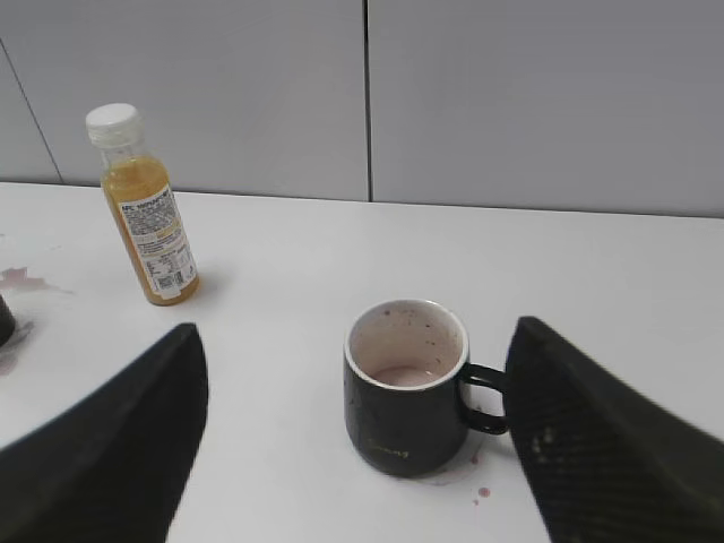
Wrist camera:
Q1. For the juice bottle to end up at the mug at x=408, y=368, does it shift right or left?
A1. right

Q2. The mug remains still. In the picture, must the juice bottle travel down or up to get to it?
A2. down

